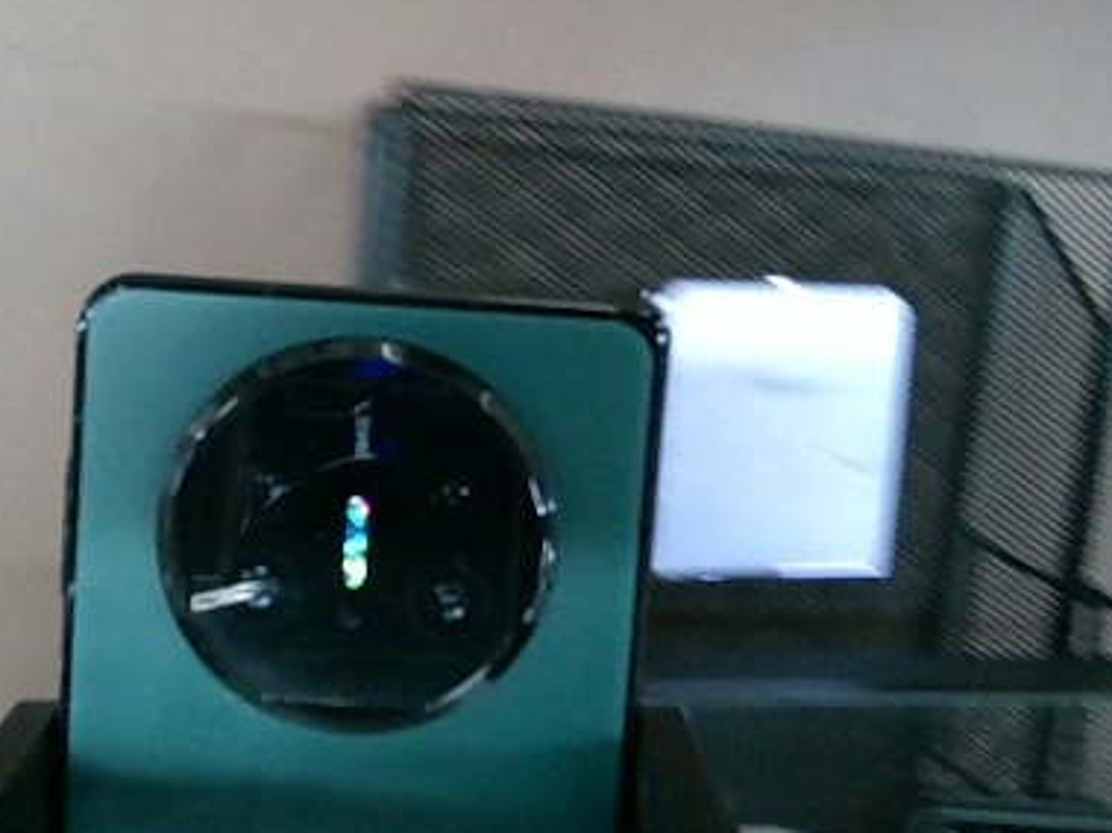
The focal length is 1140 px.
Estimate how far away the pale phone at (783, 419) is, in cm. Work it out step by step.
Real size ~ 8.8 cm
Edge pixels: (783, 280), (783, 579)
Apparent size = 579 - 280 = 299 px
Depth = focal length * real size / apparent size = 1140 * 8.8 / 299 = 33.6 cm
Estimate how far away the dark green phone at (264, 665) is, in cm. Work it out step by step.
Real size ~ 6.9 cm
Edge pixels: (68, 653), (628, 688)
Apparent size = sqrt((628 - 68)**2 + (688 - 653)**2) = 561 px
Depth = focal length * real size / apparent size = 1140 * 6.9 / 561 = 14.0 cm
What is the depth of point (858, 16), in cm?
40.5
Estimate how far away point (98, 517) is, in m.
0.14
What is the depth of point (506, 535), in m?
0.14
